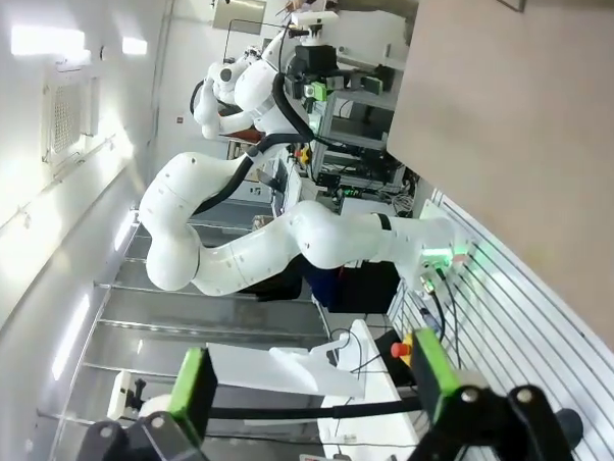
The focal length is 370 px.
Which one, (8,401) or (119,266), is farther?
(119,266)

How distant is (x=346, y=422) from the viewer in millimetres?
1059

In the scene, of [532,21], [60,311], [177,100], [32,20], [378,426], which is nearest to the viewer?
[532,21]

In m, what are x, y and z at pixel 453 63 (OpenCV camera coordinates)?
(0.309, -0.351, 0.674)

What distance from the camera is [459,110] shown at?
2.163 feet

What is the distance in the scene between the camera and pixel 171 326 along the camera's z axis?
10.858 feet

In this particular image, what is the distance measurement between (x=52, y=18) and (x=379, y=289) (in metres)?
2.844

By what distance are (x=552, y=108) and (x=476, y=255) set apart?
16.80 inches

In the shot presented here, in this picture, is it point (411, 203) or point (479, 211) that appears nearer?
point (479, 211)

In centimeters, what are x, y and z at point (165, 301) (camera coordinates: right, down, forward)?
(-148.5, 74.6, 361.2)

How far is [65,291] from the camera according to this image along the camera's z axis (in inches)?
104.25

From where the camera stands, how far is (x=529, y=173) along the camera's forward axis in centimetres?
47.7

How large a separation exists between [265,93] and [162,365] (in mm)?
2936

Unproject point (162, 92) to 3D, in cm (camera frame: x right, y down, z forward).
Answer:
(-225.7, -217.6, 516.6)

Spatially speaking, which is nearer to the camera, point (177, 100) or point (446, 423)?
point (446, 423)

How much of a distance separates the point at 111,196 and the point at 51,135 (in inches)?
65.48

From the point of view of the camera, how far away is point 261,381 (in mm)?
770

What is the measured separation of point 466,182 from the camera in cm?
63.3

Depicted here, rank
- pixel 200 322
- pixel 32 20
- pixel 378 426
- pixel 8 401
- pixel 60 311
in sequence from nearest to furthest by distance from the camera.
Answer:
pixel 378 426
pixel 32 20
pixel 8 401
pixel 60 311
pixel 200 322

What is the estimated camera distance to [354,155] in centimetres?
256.3

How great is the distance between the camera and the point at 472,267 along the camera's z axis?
791 mm

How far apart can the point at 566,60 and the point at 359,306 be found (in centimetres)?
205.0

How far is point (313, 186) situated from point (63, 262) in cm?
220.0
